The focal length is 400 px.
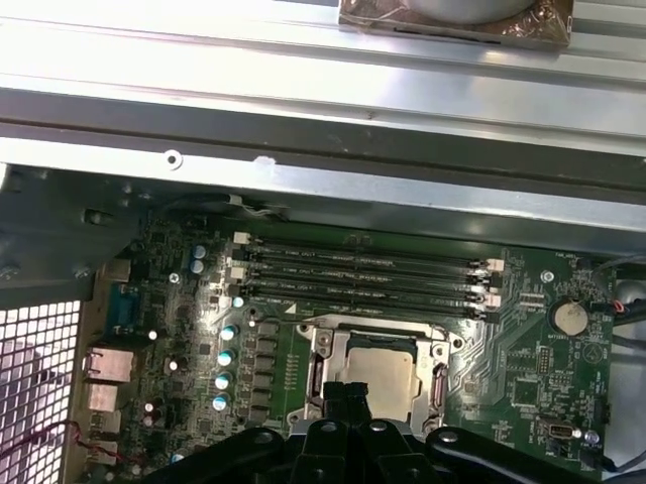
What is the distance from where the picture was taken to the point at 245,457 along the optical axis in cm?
10.1

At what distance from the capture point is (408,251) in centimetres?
24.4

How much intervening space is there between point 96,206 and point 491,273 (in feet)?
0.669

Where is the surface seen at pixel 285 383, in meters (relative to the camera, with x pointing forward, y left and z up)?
(0.242, 0.021, -0.083)

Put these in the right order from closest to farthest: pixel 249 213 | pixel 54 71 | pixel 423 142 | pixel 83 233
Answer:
pixel 423 142
pixel 83 233
pixel 249 213
pixel 54 71

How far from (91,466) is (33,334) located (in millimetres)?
101

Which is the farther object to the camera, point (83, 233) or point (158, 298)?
point (158, 298)

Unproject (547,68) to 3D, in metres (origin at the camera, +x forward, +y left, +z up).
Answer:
(0.276, -0.158, 0.125)

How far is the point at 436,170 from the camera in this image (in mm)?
98

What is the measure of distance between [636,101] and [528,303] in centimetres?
16.6

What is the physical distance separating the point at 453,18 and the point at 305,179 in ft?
0.770

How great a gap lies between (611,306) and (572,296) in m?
0.020

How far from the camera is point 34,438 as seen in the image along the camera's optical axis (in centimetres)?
18.2

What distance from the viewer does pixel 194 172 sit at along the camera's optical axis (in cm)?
9.8

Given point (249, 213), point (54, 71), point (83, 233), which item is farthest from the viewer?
point (54, 71)

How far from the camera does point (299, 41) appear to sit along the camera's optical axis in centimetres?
27.6

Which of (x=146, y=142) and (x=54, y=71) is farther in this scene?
(x=54, y=71)

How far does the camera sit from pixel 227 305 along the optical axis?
0.242 meters

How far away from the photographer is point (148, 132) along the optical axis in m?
0.097

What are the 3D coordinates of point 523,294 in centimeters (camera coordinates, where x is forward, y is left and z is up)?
(24.5, -12.5, -3.0)

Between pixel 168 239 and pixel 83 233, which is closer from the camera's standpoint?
pixel 83 233

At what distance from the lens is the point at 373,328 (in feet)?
0.792

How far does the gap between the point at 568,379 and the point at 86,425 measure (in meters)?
0.284
